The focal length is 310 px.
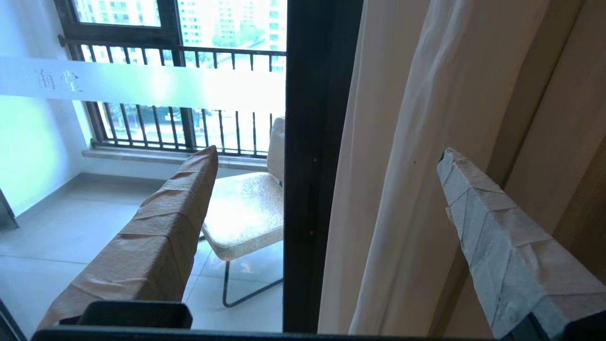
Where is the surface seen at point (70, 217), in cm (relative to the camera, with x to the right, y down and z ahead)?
(-159.4, 27.9, 203.3)

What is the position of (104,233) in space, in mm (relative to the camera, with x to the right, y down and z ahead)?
(-1296, 366, 1933)

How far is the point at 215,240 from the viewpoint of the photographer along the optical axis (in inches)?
53.77

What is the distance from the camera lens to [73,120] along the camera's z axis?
2.196 meters

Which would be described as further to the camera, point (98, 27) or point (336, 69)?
point (98, 27)

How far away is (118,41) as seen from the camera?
2056 millimetres

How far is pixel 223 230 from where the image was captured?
4.721 feet

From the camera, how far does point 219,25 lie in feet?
6.541

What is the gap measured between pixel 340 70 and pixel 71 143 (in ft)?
8.377

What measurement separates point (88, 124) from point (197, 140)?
0.844 m

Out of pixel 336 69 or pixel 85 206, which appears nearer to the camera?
pixel 336 69

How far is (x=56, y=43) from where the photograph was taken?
6.608ft

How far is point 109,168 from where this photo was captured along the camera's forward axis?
7.744 ft

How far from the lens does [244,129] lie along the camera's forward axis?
221.5cm

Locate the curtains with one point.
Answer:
(416, 165)

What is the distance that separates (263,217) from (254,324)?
51.4 cm

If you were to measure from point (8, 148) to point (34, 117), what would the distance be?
0.271 meters
